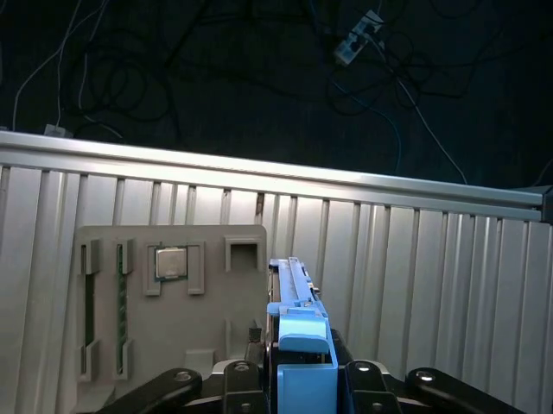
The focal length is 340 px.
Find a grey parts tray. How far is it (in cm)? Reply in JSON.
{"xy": [217, 250], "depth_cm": 39.1}
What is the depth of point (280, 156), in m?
1.266
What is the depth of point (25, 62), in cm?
115.7
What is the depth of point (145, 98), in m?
1.203
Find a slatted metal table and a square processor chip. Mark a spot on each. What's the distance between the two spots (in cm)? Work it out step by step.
Slatted metal table: at (405, 260), depth ≈ 43.2 cm
Square processor chip: at (170, 263), depth ≈ 37.5 cm
Gap across the image ≈ 28.0 cm
Depth gap = 43.2 - 37.5 = 5.7 cm
Straight-line distance = sqrt(gap across the image^2 + depth gap^2) = sqrt(28.0^2 + 5.7^2) = 28.6 cm
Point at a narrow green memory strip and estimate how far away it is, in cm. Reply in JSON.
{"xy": [121, 318], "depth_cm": 35.8}
